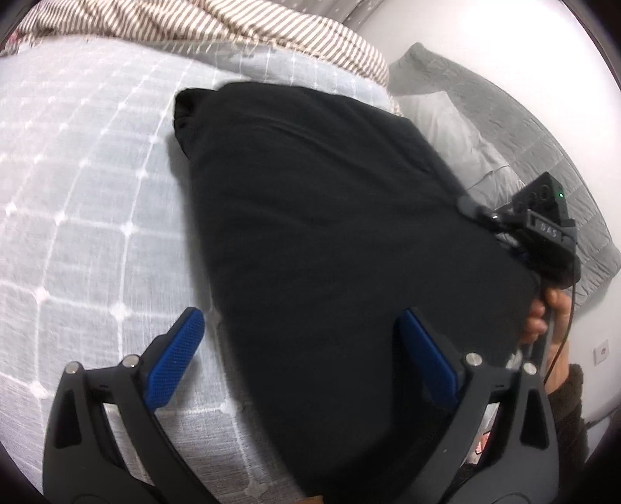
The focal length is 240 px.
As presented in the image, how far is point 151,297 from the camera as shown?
14.8 cm

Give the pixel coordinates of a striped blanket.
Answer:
(193, 26)

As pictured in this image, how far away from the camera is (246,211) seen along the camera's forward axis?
143mm

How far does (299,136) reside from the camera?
0.175m

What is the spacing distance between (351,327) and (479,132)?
1.197 m

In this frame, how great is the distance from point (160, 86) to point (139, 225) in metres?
0.340

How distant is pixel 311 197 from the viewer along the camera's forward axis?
0.511 ft

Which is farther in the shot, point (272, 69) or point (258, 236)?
point (272, 69)

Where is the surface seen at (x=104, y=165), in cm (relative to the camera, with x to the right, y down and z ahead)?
(-20.7, -8.7, 17.7)

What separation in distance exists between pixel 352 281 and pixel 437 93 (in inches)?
54.63

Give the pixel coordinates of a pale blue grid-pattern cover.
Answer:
(78,193)

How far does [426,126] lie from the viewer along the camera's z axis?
2.664 feet

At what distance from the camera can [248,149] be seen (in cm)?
15.9

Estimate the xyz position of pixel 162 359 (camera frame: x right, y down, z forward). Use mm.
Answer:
(-54, 43, 74)

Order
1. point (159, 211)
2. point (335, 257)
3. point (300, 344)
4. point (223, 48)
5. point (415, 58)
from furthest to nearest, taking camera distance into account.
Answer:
1. point (415, 58)
2. point (223, 48)
3. point (159, 211)
4. point (335, 257)
5. point (300, 344)

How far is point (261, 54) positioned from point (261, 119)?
0.509 m

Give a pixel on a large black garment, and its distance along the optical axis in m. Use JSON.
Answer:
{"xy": [330, 240], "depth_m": 0.150}

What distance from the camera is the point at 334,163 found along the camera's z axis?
17.7 centimetres

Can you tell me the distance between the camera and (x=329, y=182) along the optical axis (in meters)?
0.167

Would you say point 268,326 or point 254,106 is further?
point 254,106
